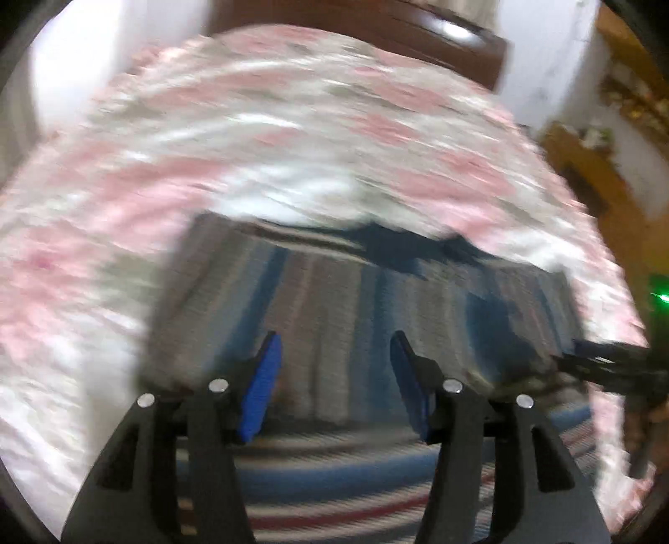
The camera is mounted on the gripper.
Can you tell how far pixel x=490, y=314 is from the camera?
9.9 inches.
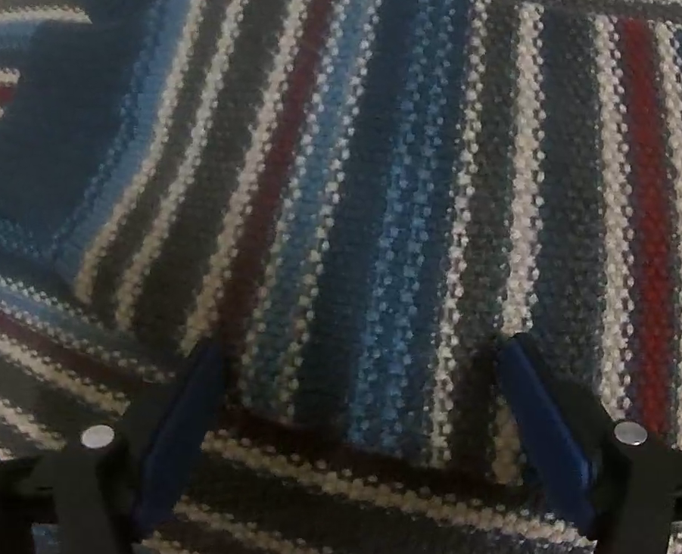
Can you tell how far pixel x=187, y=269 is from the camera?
5.3 inches.
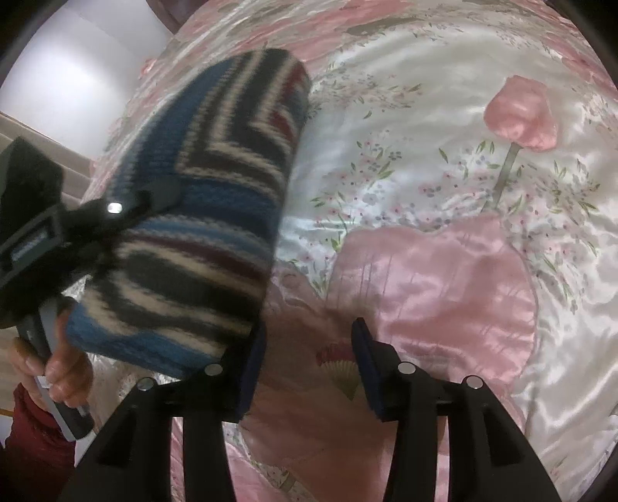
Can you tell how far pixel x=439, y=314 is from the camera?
4.0 inches.
